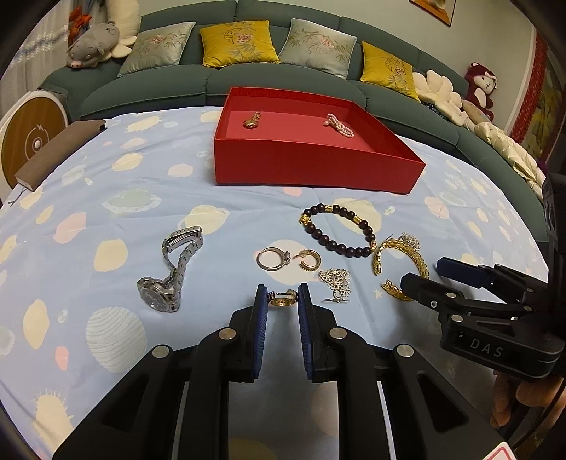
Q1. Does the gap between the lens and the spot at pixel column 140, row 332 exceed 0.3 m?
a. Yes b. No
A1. b.

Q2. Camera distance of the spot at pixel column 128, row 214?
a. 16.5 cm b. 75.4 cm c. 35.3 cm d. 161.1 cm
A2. a.

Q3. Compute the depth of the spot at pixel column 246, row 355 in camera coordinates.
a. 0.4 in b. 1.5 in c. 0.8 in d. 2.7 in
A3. d.

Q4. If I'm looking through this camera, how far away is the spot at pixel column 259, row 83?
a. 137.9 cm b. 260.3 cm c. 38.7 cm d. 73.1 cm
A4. d.

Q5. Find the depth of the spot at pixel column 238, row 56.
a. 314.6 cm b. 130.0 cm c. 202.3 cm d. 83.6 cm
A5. d.

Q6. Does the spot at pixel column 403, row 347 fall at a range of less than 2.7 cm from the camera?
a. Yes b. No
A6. b.

